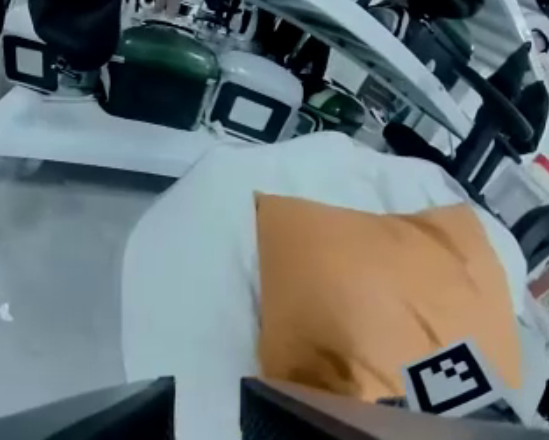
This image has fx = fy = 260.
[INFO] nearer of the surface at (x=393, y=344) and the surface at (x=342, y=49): The surface at (x=393, y=344)
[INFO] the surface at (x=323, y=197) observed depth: 57.4 cm
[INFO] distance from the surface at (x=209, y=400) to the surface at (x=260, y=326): 12.0 cm
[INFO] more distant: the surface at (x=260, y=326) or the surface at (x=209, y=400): The surface at (x=260, y=326)
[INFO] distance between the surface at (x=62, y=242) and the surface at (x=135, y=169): 25.0 cm
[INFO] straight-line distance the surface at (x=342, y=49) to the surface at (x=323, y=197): 93.1 cm
